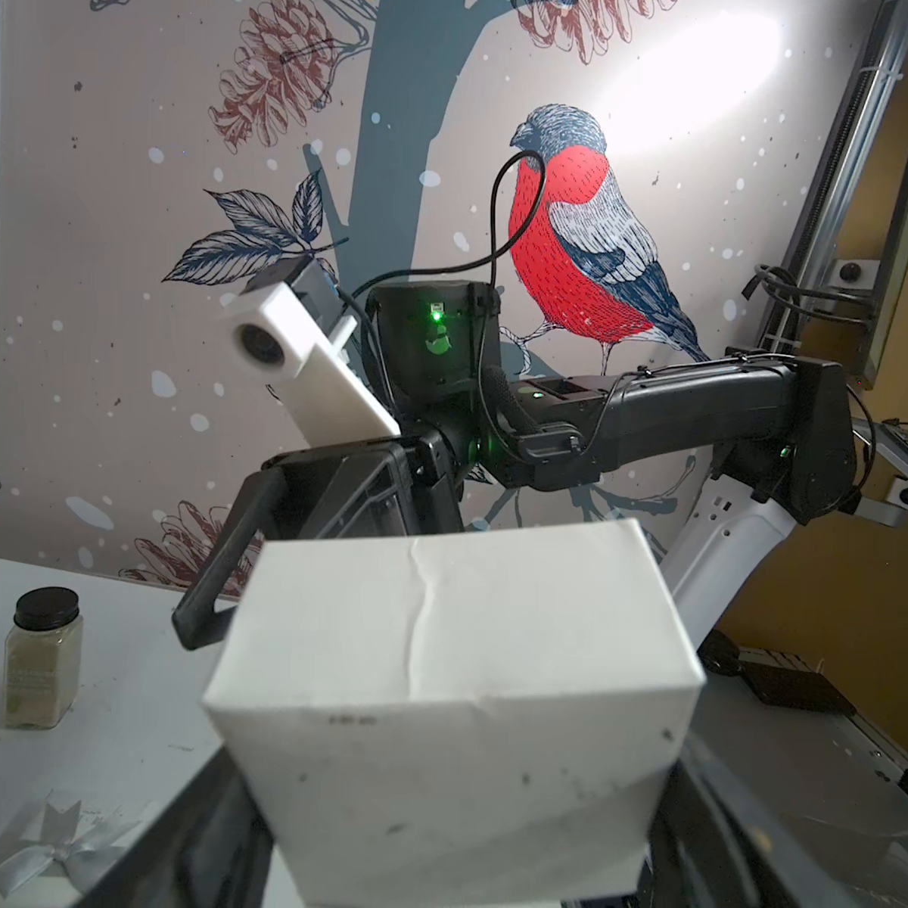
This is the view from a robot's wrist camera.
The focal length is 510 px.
how far away is the grey bow from the gripper's fingertips in x, y and z? use m and camera axes x right, y down, z forward, measuring from the fingertips.

-0.238, 0.196, 0.230

